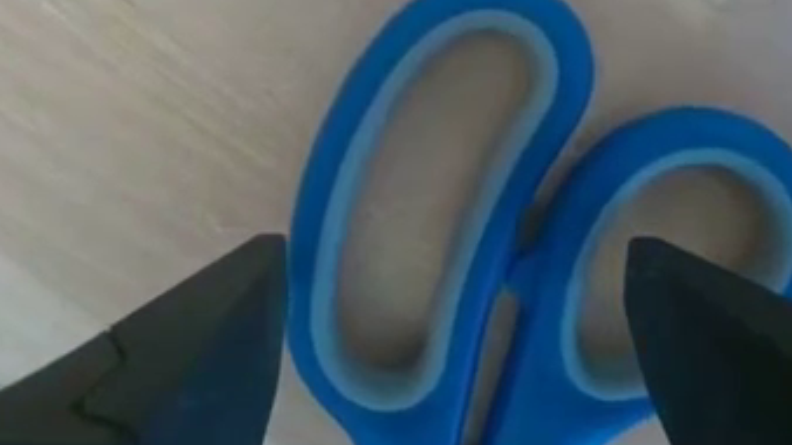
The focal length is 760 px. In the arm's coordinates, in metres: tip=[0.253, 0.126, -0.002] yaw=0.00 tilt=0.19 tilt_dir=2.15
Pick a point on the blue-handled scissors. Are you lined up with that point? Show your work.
Blue-handled scissors: at (521, 268)
Going straight down, the gripper lands at: (476, 249)
Offset right in the picture ≈ 0.007 m
Offset up in the picture ≈ -0.004 m
Picture right, in the arm's axes = (cos(yaw), sin(yaw)) = (cos(0.00), sin(0.00)) = (1.000, 0.000)
Picture up, in the arm's axes = (-sin(yaw), cos(yaw)) = (0.000, 1.000)
Move = offset right × picture right + offset up × picture up = 0.007 × (1.000, 0.000) + (-0.004) × (0.000, 1.000) = (0.007, -0.004) m
Target = tip + move = (0.253, 0.126) + (0.007, -0.004) = (0.260, 0.122) m
Length of the move = √(0.007² + (-0.004)²) = 0.008 m
Lined up (within 0.02 m)? 0.008 < 0.02, so yes
